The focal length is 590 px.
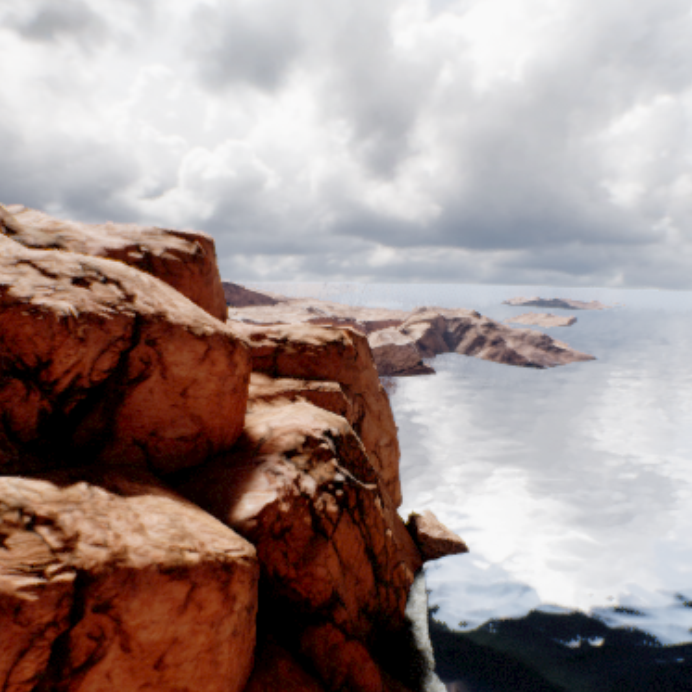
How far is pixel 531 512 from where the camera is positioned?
62612 millimetres

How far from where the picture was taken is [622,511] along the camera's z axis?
63.4 meters

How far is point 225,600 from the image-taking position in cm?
2549

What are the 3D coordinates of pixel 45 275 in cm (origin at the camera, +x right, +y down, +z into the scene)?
(-1621, -359, 3268)

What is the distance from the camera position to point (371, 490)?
3986 centimetres

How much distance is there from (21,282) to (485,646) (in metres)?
37.3

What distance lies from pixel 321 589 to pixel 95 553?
1374 cm

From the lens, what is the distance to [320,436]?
126 ft

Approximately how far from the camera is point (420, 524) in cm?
5438

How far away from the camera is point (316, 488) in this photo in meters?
34.7

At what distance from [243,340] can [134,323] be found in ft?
25.7

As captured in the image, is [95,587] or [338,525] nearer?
[95,587]

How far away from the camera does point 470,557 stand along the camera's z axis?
5283 cm

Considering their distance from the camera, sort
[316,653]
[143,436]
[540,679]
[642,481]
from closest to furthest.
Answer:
[316,653] < [143,436] < [540,679] < [642,481]

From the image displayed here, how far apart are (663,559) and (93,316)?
5220 centimetres

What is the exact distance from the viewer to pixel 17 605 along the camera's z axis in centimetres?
1980

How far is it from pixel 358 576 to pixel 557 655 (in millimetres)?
15883

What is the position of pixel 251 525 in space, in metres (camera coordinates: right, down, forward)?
(-4.97, 9.55, 30.22)

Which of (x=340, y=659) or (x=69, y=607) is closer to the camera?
(x=69, y=607)

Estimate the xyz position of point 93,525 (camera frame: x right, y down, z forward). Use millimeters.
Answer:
(-10415, 7512, 23772)

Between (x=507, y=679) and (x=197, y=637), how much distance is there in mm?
23133

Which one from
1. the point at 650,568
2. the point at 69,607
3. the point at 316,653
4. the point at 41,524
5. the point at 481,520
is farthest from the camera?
the point at 481,520

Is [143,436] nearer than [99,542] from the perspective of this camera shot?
No
